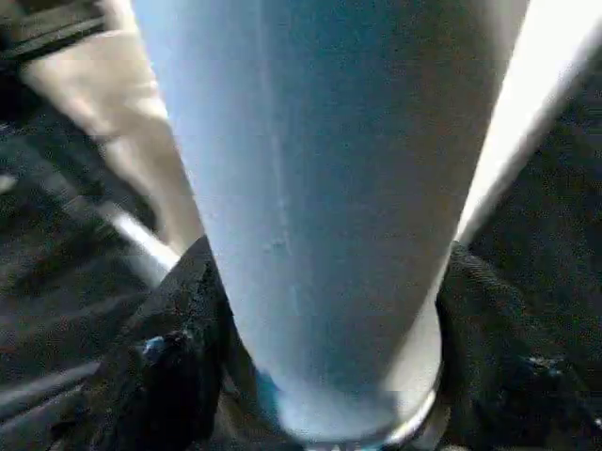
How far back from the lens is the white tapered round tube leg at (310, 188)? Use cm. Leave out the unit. 4.5
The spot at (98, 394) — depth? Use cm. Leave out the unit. 5.7
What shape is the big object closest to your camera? A tapered round tube
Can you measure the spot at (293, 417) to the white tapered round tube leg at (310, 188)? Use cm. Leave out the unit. 5.6
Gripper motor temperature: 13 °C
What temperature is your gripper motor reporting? My gripper motor is reporting 13 °C.
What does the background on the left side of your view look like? Blurry, mostly dark, with a beige patch
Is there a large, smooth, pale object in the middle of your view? Yes, a large, smooth, pale object fills the middle of the view.
